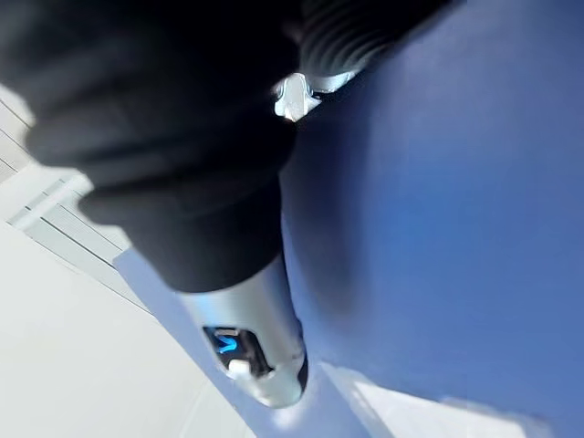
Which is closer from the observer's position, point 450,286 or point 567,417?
point 450,286

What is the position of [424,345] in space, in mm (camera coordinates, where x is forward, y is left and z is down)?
(84, -43, 35)

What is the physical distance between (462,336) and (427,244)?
2.8 centimetres

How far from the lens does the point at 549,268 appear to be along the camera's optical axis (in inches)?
3.01

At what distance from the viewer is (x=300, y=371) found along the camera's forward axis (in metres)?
0.09

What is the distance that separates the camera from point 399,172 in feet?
0.21

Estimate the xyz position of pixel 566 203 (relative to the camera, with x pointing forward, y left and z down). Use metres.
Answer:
(0.069, -0.071, -0.006)

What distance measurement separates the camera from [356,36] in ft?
0.37

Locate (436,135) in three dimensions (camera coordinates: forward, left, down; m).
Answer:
(0.057, -0.031, -0.019)

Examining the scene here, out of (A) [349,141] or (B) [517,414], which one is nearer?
(A) [349,141]

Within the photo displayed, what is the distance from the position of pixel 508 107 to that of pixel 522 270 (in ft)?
0.14

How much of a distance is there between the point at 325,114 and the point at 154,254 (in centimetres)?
5.5

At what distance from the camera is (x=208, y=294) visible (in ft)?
0.23

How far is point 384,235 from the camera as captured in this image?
74 mm

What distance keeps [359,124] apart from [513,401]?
0.11 m

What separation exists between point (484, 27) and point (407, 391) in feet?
0.40

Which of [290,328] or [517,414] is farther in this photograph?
[517,414]

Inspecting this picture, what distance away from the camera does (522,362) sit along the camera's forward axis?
9.0 centimetres

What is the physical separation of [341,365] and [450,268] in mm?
71

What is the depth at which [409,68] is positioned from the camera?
2.40 inches

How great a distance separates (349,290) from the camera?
9.2 cm
